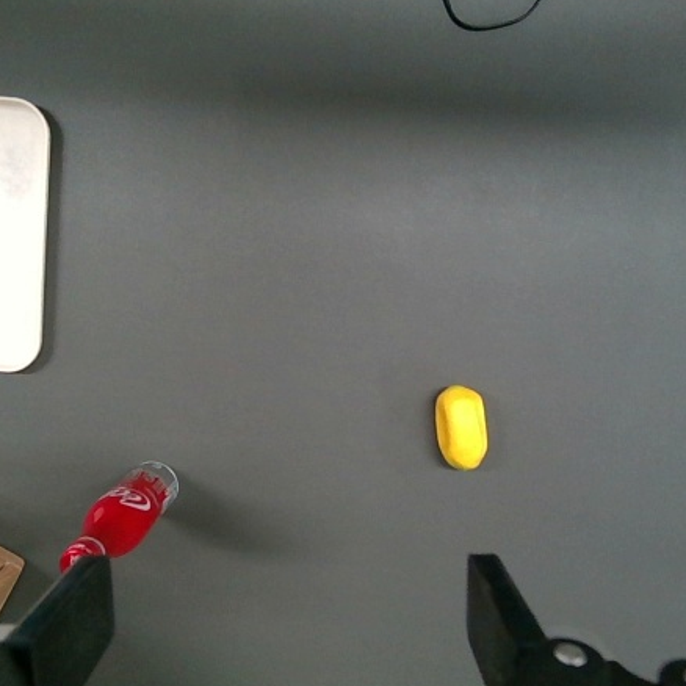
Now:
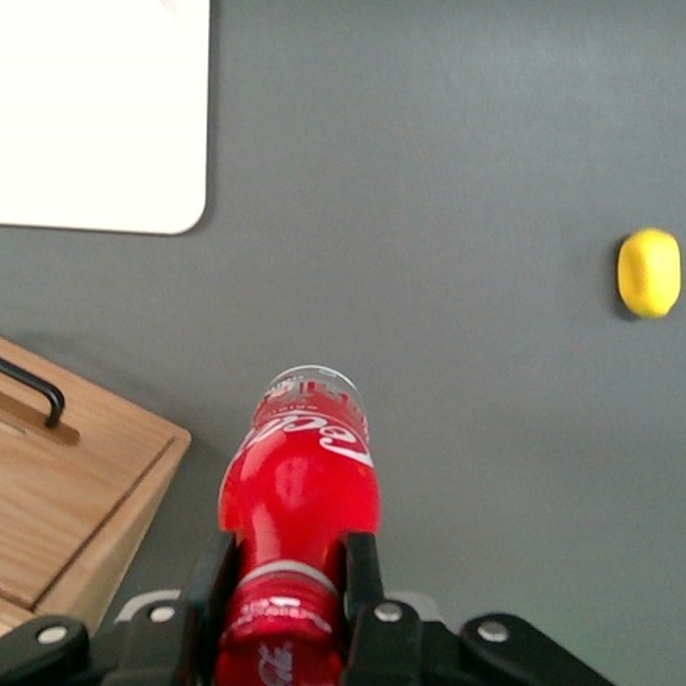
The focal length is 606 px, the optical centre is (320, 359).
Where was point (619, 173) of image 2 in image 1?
[435, 329]
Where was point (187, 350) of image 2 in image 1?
[23, 480]
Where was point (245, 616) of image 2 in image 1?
moved
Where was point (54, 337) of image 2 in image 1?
out of view
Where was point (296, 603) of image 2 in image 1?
out of view
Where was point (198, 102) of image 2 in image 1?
[38, 254]
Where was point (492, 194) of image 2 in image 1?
[314, 346]
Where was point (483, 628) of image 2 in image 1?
on the gripper
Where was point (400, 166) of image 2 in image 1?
[226, 317]
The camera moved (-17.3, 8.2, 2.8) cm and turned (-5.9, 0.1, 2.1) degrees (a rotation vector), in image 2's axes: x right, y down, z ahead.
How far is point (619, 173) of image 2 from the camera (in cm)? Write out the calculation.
Match in image 1: (435, 329)
Lens distortion: small
Without the rotation = (435, 329) rotated by (5.9, -0.1, -2.1) degrees = (433, 262)
Shift in x = 433 - 619 = -186 px
Pixels from centre = 433 - 320 = 113 px
Depth = (focal length × move right - pixels from centre × move ahead) / shift = (606 × (-17.3) - 113 × 2.8) / (-186) = (-10483.8 - 316.4) / (-186) = -10800.2 / (-186) = 58.1 cm
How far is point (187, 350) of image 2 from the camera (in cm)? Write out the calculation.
Match in image 1: (23, 480)
Lens distortion: small
Without the rotation = (23, 480) rotated by (5.9, -0.1, -2.1) degrees = (30, 427)
Shift in x = 30 - 187 = -157 px
Pixels from centre = 30 - 320 = -290 px
Depth = (focal length × move right - pixels from centre × move ahead) / shift = (606 × (-17.3) - (-290) × 2.8) / (-157) = (-10483.8 - (-812)) / (-157) = -9671.8 / (-157) = 61.6 cm
